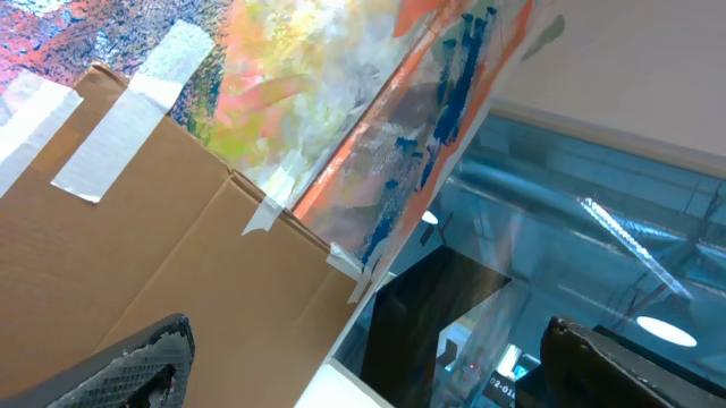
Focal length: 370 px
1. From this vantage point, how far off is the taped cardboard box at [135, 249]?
47.0 centimetres
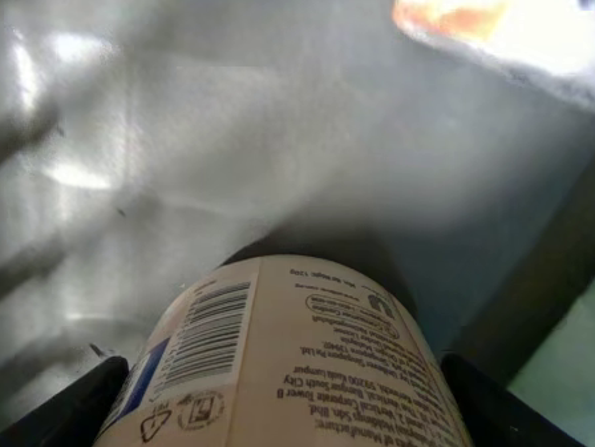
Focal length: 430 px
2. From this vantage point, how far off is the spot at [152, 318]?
11.3 centimetres
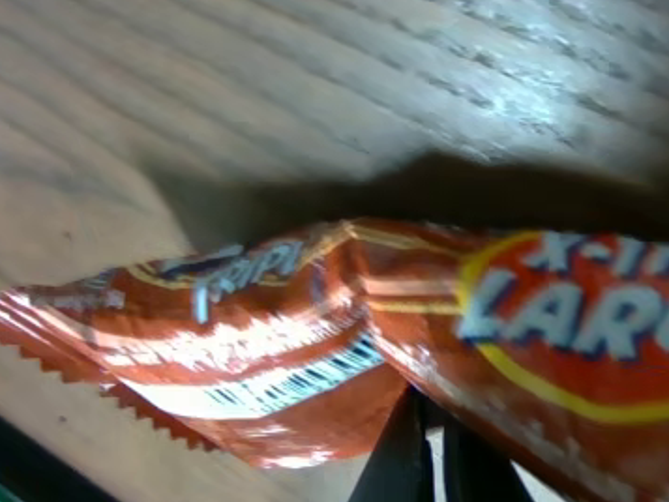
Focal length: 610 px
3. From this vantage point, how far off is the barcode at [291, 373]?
9.3 centimetres
